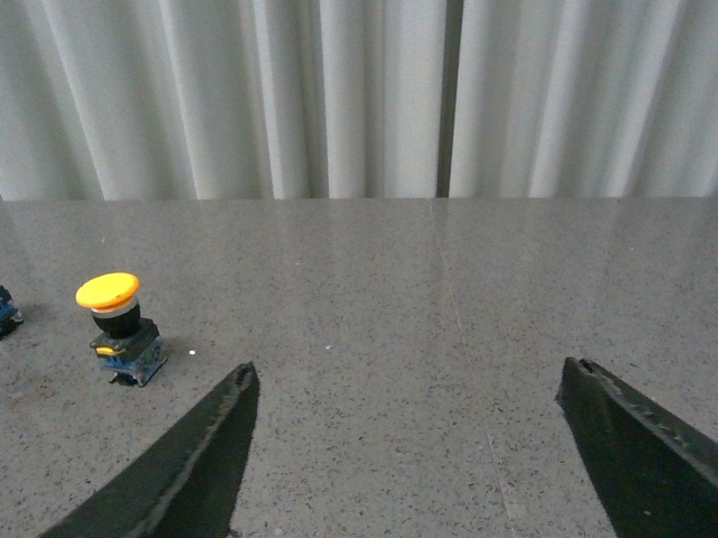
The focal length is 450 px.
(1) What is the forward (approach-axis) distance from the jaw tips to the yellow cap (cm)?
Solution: 17.1
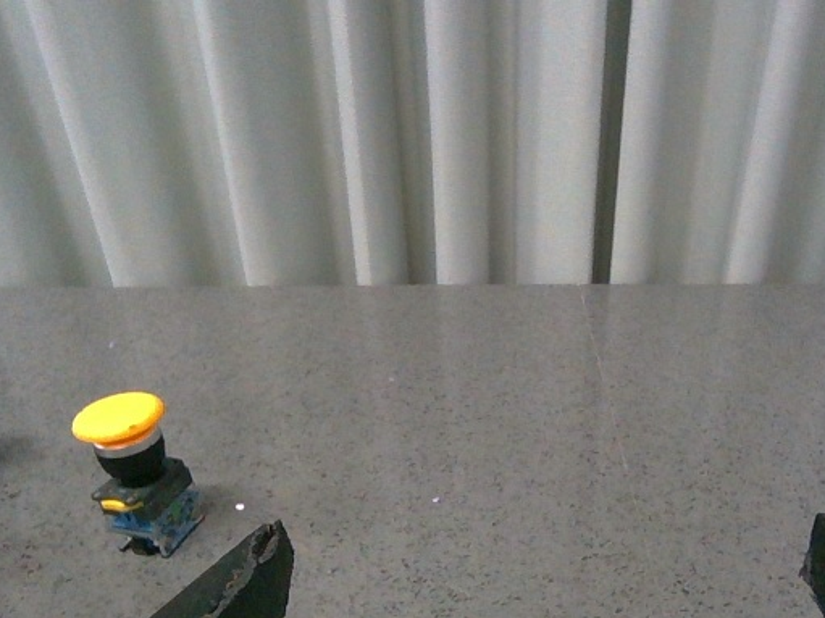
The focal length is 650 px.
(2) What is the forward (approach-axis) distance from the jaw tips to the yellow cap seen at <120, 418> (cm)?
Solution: 17.0
